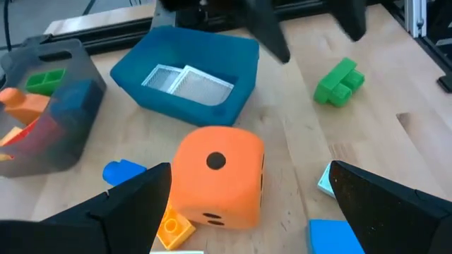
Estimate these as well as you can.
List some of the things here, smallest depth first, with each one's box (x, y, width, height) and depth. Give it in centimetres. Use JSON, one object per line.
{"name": "orange toy block", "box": [170, 126, 94, 103], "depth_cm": 19.3}
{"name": "blue toy block", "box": [308, 219, 56, 35], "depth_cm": 19.5}
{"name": "yellow toy block", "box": [157, 205, 39, 45], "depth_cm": 23.0}
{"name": "blue toy block", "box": [102, 159, 45, 27], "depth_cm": 26.7}
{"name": "clear gray plastic bin", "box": [0, 40, 106, 137], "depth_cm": 28.9}
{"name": "green toy block", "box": [314, 58, 50, 49], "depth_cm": 29.2}
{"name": "white mesh packet", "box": [168, 66, 66, 40], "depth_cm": 32.0}
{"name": "blue toy block", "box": [49, 80, 56, 48], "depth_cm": 32.6}
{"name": "blue plastic bin", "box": [110, 27, 148, 99], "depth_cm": 34.5}
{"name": "orange toy block", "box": [0, 87, 50, 38], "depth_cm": 34.7}
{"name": "white mesh packet", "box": [141, 64, 42, 28], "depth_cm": 36.6}
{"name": "green toy block", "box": [25, 68, 41, 28], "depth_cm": 36.9}

